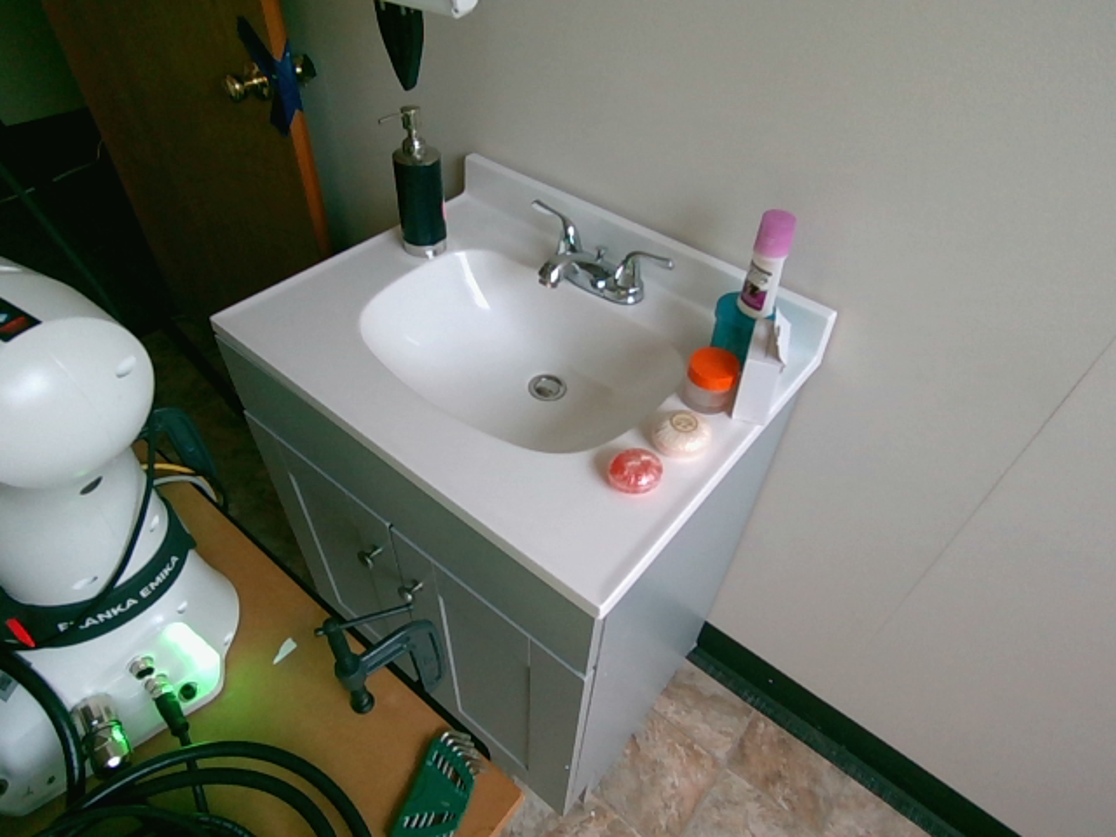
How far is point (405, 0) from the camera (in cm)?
80.8
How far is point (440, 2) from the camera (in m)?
0.79
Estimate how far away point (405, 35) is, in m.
0.85
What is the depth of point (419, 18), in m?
0.84
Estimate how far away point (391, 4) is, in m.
0.83
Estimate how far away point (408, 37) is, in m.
0.85
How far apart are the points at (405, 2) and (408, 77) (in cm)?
9.2
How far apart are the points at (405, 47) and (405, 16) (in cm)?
3.7
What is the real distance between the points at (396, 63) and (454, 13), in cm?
12.5
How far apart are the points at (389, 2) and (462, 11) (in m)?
0.10
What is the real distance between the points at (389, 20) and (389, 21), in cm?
0.2
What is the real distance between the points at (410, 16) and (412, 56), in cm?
4.8
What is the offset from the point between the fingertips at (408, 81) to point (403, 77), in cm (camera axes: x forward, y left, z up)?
-0.4, 0.6, 0.3
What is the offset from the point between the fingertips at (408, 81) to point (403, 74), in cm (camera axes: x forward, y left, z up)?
-0.6, 0.5, 0.6
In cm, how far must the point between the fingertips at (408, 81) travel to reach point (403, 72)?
1.2
